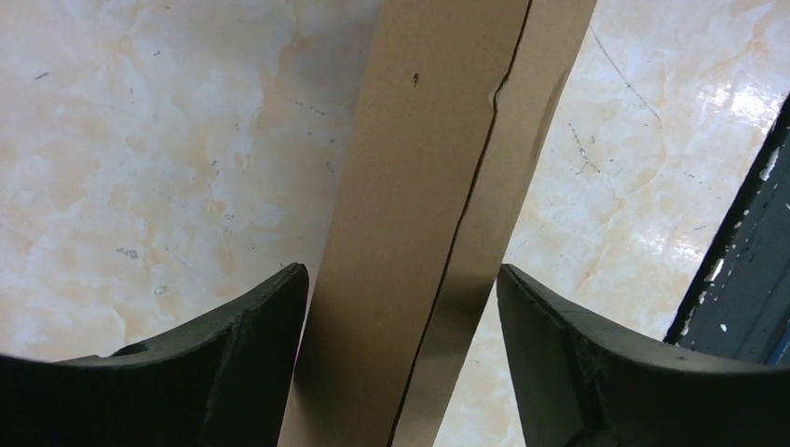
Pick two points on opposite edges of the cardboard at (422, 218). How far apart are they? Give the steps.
True size ≈ 5.2 cm
Edges: (339, 193), (506, 243)
Size in pixels = √((506 − 339)² + (243 − 193)²) = 174 px
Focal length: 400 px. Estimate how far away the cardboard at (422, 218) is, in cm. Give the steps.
Distance = focal length × true size ÷ size in pixels = 400 × 5.2 ÷ 174 = 12.0 cm
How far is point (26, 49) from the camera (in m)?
0.184
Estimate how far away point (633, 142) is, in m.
0.212
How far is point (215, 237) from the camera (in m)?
0.212
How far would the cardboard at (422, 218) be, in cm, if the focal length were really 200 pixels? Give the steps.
Distance = focal length × true size ÷ size in pixels = 200 × 5.2 ÷ 174 = 6.0 cm
